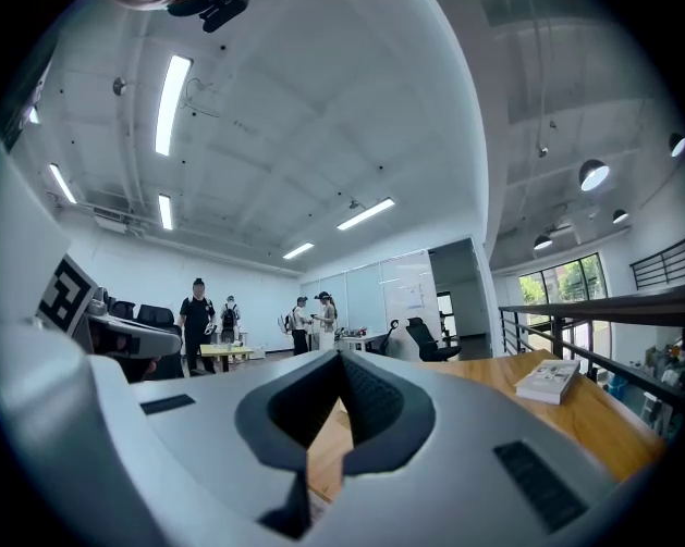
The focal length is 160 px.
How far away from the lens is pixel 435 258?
542.6 cm

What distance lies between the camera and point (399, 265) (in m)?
3.507

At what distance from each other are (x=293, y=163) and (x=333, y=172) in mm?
778

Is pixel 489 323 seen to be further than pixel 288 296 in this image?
No

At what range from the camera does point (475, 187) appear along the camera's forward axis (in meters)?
1.835

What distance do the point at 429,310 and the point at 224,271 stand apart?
214.59 inches

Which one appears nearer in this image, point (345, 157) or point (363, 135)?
point (363, 135)

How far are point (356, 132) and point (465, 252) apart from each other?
16.598ft

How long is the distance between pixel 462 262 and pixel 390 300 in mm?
3466

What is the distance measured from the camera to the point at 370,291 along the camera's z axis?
12.683 ft

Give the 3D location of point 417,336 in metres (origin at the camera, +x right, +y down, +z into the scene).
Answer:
(1.293, 1.091, 2.591)

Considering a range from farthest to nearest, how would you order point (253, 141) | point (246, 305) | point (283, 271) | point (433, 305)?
point (283, 271), point (246, 305), point (433, 305), point (253, 141)

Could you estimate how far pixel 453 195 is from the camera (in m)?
2.819

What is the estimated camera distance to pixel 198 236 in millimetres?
3813

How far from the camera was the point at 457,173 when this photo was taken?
2586 millimetres

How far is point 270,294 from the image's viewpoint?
16.911 feet

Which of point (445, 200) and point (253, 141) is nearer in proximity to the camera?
point (253, 141)

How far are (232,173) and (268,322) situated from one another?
13.897 ft

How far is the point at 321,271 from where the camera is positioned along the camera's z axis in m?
5.192

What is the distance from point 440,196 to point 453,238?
101.1cm

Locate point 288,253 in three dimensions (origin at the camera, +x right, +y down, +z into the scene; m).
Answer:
(-1.499, -0.539, 4.359)

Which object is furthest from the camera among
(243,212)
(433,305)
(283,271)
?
(283,271)

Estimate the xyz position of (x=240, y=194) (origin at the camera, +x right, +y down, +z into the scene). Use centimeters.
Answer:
(-229.7, -178.0, 310.3)
